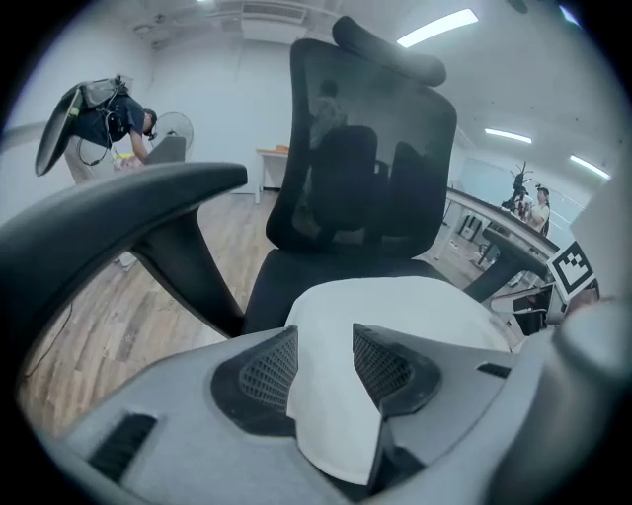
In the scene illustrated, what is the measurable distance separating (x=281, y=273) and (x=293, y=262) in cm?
4.2

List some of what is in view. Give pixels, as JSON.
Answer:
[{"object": "cushion", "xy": [396, 306]}, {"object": "mesh backrest", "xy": [364, 159]}]

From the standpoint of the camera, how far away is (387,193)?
32.2 cm

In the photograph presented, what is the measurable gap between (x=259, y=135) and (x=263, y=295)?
9.742 feet

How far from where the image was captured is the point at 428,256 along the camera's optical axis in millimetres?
1508

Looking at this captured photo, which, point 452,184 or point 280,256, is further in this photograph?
point 452,184

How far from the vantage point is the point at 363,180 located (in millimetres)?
301

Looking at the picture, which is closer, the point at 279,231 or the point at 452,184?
the point at 279,231

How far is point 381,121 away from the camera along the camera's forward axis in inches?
10.40

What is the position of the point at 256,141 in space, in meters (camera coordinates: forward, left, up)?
(2.129, 1.124, 1.954)

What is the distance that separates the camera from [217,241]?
1.065 metres

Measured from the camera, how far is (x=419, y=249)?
408 millimetres

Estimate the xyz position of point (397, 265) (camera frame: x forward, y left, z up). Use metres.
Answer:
(0.381, -0.208, -0.034)

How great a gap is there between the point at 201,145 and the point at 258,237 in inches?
94.02

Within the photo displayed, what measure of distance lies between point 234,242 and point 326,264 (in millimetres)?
1054

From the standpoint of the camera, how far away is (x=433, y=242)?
402 millimetres

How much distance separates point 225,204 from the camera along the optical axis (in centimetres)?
177.2
